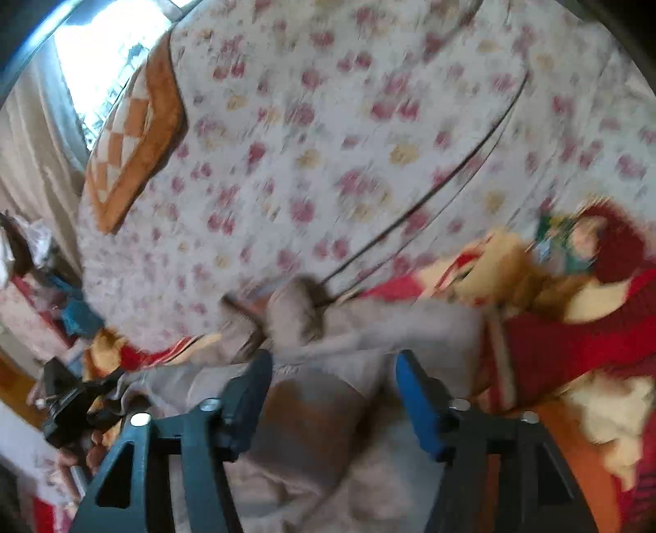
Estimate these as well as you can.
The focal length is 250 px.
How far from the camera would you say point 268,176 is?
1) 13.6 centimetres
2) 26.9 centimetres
2) 26.9 centimetres

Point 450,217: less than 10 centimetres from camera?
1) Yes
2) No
2) No

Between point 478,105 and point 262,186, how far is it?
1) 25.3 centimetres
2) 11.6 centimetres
1) 25.3 centimetres

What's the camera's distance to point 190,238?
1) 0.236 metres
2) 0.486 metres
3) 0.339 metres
3) 0.339 metres

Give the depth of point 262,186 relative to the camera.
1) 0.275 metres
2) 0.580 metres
1) 0.275 metres

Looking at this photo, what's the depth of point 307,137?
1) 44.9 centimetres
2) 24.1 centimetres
2) 24.1 centimetres

